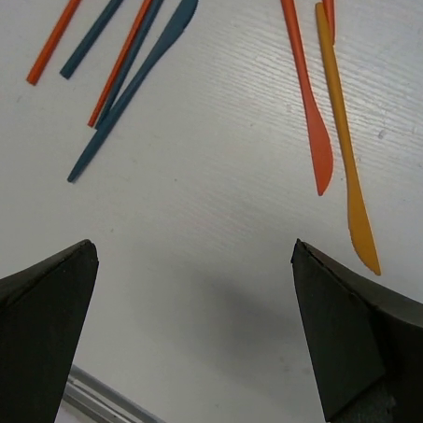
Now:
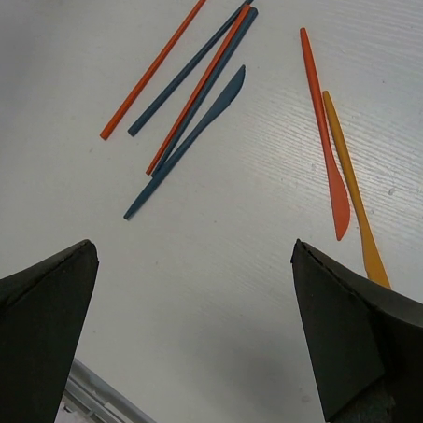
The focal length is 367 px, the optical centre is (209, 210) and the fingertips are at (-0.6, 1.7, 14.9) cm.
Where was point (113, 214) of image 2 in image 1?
[56, 177]
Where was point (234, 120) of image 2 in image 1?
[190, 53]
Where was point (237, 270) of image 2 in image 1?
[206, 235]
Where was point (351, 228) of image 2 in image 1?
[334, 180]
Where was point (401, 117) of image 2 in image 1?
[394, 39]
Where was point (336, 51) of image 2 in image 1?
out of view
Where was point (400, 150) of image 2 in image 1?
[392, 83]
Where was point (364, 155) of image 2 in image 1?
[349, 90]
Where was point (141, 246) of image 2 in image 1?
[92, 213]
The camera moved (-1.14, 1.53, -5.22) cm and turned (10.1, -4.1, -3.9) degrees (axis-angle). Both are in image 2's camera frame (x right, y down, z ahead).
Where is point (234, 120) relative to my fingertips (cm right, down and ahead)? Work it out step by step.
Match in image 1: (190, 53)
Lens distortion: small
Corrected for the turn = (190, 53) rotated by (-10.1, 4.1, 3.9) degrees = (225, 125)
Disparity in x = 225 - 234 = -9 px, too small to triangulate
Depth ≈ 34.3 cm
Right of the camera = (x - centre x) × depth / focal length = (234 - 209) × 34.3 / 367 = 2.3 cm
Down from the camera = (y - centre y) × depth / focal length = (120 - 210) × 34.3 / 367 = -8.4 cm
Offset = (right, down, depth) - fingertips = (2.3, -8.4, 34.3) - (-0.6, 1.7, 14.9) = (2.9, -10.1, 19.4) cm
Between the fingers? no
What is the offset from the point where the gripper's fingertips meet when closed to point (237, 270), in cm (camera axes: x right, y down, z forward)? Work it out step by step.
Match in image 1: (206, 235)
Lens distortion: small
Corrected for the turn = (206, 235) rotated by (-10.1, 4.1, 3.9) degrees = (229, 302)
Disparity in y = 302 - 270 = 32 px
Pixels from centre = 302 - 210 = 92 px
Depth = (focal length × move down - pixels from centre × move ahead) / disparity = (367 × 1.53 - 92 × (-5.22)) / 32 = (561.51 - (-480.24)) / 32 = 1041.75 / 32 = 32.6 cm
Right of the camera = (x - centre x) × depth / focal length = (237 - 209) × 32.6 / 367 = 2.5 cm
Down from the camera = (y - centre y) × depth / focal length = (270 - 210) × 32.6 / 367 = 5.3 cm
Offset = (right, down, depth) - fingertips = (2.5, 5.3, 32.6) - (-0.6, 1.7, 14.9) = (3.1, 3.6, 17.7) cm
Between the fingers? no
